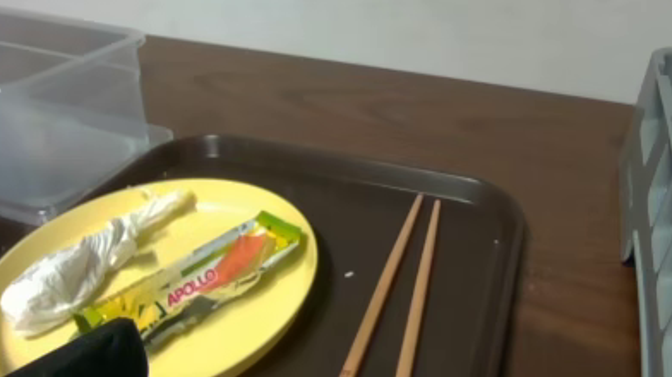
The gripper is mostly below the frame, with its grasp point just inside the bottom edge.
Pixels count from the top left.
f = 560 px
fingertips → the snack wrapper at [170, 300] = 10 in
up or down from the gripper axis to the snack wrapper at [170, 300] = down
